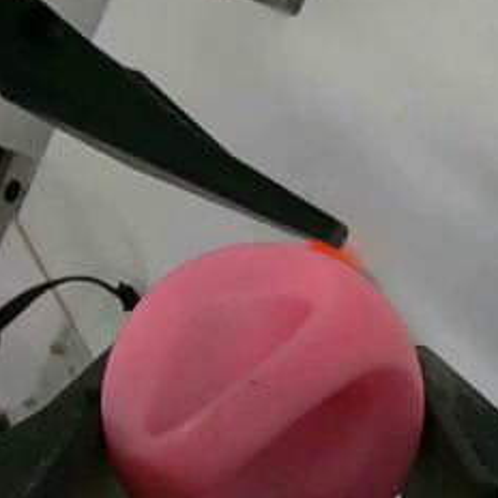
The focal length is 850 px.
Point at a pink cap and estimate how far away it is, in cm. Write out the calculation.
Pixel: (228, 365)
Endpoints: (101, 411), (423, 400)
Apparent size = sqrt((423 - 101)**2 + (411 - 400)**2) = 322 px
Real size ~ 4.2 cm
Distance = focal length * real size / apparent size = 850 * 4.2 / 322 = 11.1 cm
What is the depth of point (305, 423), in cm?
10.5
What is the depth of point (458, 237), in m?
0.429
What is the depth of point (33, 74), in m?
0.164
